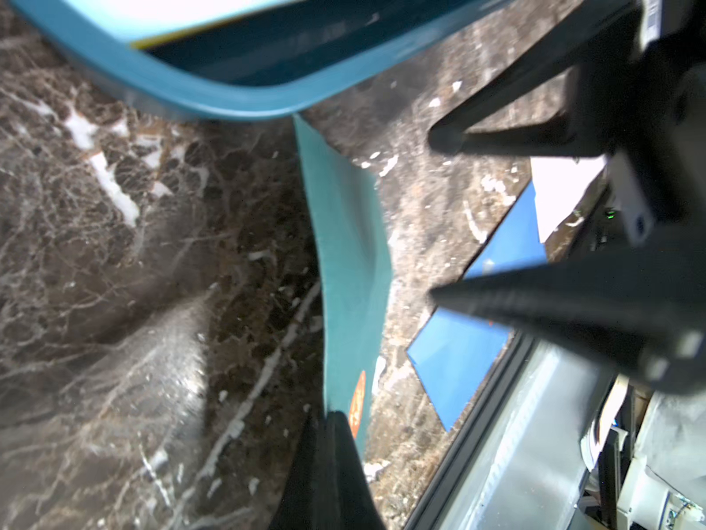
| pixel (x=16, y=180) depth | 82 mm |
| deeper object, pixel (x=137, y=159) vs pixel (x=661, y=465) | pixel (x=661, y=465) |
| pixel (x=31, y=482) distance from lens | 96 mm |
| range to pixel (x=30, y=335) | 90 mm |
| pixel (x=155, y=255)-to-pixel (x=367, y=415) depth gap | 93 mm |
